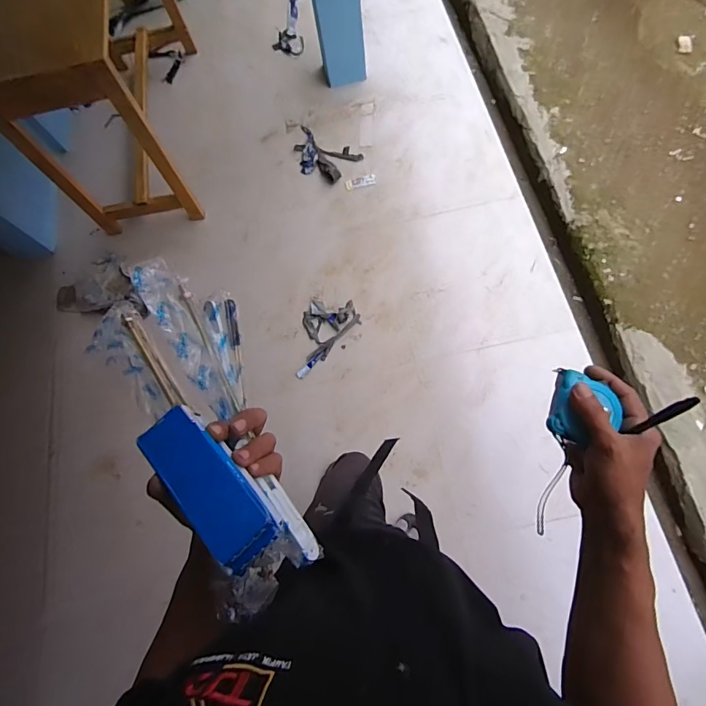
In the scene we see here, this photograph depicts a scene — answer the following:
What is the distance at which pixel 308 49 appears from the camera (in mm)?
2037

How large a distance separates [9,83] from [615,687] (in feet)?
5.95

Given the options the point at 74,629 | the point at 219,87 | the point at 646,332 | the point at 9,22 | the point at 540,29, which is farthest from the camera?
the point at 540,29

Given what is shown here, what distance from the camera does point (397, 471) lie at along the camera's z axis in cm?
140.5

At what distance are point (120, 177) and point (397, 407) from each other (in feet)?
5.93

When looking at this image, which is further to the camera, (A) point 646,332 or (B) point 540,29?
(B) point 540,29

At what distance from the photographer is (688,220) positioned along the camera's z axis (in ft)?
5.78

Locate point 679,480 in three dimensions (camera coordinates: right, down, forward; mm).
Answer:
(1167, 455, 1491)

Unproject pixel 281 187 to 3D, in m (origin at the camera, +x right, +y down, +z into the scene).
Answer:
(-0.312, -0.718, 1.812)

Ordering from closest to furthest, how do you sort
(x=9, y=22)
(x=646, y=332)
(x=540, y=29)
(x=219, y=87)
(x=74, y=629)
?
(x=9, y=22), (x=74, y=629), (x=646, y=332), (x=219, y=87), (x=540, y=29)

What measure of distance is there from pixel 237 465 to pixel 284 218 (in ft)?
5.05

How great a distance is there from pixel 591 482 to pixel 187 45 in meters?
2.62

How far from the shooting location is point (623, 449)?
1.266 feet

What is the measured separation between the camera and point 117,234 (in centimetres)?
177.0

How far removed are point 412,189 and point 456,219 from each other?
0.770 ft

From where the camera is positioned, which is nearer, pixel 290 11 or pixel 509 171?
pixel 509 171

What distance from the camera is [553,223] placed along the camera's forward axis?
1949mm

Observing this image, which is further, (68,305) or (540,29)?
(540,29)

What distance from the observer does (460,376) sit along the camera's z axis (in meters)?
1.50

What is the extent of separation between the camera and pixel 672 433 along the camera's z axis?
1.51 meters

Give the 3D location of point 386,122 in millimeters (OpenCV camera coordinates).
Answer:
(151, -1053, 1903)

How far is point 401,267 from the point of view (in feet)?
5.40

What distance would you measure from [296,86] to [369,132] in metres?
0.42
